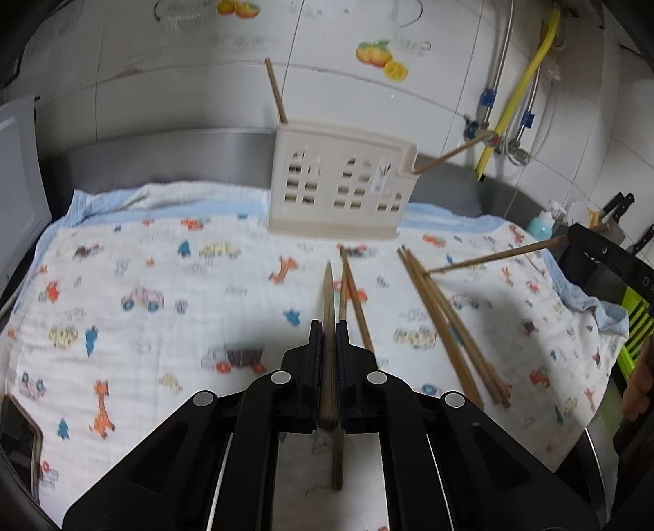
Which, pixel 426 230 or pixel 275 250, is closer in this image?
pixel 275 250

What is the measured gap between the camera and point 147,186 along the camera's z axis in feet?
0.985

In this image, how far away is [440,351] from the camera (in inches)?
9.06

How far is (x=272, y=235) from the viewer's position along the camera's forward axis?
322mm

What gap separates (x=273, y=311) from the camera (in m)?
0.231

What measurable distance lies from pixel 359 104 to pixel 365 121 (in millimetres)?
34

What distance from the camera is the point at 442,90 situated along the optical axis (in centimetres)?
35.6

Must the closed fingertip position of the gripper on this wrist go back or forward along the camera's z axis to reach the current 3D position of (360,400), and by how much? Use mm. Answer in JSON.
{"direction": "back", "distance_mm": 58}

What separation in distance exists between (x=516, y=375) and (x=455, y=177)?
0.411 m

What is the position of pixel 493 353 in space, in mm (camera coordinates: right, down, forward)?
(193, 105, 238)

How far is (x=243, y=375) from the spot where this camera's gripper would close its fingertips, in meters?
0.097

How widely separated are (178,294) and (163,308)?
0.072ft

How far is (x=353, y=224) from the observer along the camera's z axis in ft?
1.110

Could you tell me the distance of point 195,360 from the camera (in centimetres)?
17.4

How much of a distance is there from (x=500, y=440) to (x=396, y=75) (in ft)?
1.546

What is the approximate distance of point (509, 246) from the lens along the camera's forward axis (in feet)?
1.553

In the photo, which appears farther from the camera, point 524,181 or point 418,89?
point 524,181

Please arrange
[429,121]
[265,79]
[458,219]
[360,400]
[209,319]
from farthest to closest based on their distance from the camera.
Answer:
[458,219] → [429,121] → [265,79] → [209,319] → [360,400]

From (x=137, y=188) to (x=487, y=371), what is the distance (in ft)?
1.795

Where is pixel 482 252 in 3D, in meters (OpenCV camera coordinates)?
(0.291, -0.023, 0.416)

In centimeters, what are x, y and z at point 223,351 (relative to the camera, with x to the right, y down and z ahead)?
(-8.8, 7.2, 18.7)

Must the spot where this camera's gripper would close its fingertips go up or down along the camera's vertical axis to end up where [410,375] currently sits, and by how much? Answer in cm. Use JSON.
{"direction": "down", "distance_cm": 6.6}

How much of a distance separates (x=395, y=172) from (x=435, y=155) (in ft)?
0.772

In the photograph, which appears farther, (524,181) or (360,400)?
(524,181)

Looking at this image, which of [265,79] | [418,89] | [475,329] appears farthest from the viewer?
[418,89]

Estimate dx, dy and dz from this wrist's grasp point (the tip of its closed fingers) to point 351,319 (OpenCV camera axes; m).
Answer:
(0.022, 0.019, 0.113)

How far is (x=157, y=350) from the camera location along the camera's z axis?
0.168 m
